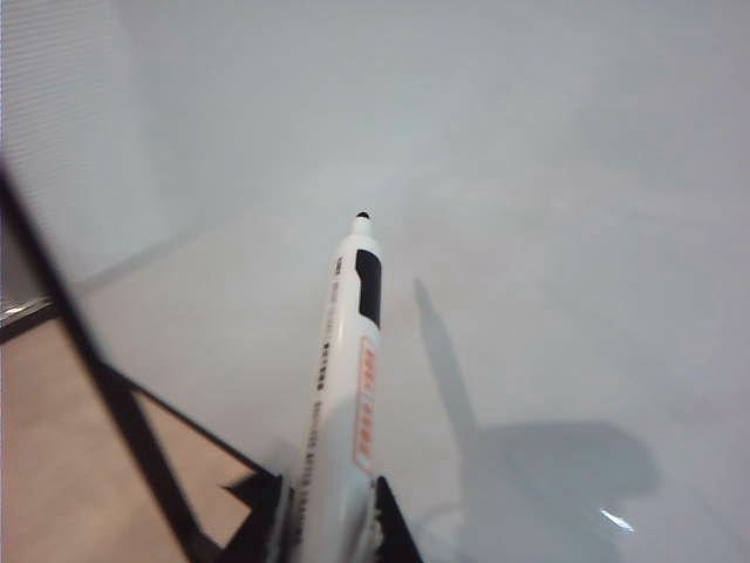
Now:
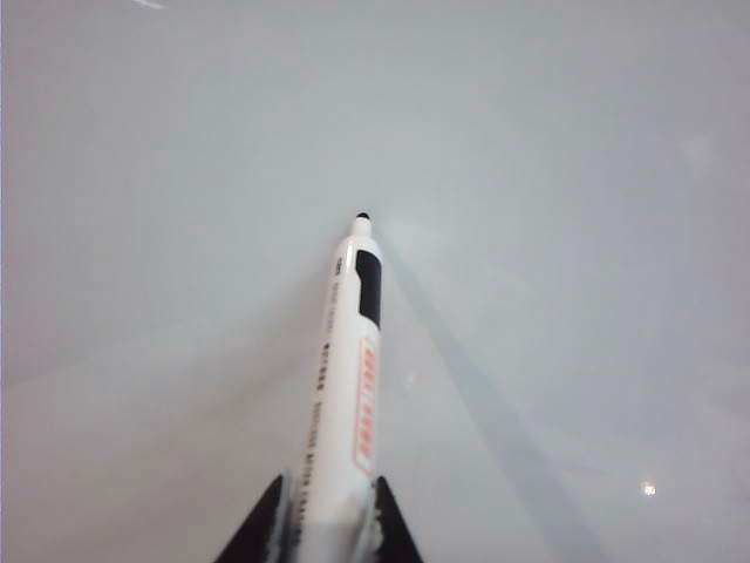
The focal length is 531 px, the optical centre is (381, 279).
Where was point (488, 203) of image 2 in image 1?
out of view
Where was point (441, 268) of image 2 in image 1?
out of view
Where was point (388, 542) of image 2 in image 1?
on the gripper
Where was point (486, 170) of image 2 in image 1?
out of view
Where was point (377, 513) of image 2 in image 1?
on the gripper
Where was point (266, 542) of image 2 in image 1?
on the gripper
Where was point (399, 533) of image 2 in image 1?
on the gripper
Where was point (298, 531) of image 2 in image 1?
on the gripper
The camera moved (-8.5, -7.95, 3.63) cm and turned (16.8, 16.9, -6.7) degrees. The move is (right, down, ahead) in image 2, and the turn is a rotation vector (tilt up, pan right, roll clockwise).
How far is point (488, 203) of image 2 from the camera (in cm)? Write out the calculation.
Same point in image 1: out of view, so can't triangulate
Estimated depth ≈ 16.7 cm
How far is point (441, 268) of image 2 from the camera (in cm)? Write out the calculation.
Same point in image 1: out of view, so can't triangulate
Estimated depth ≈ 17.2 cm
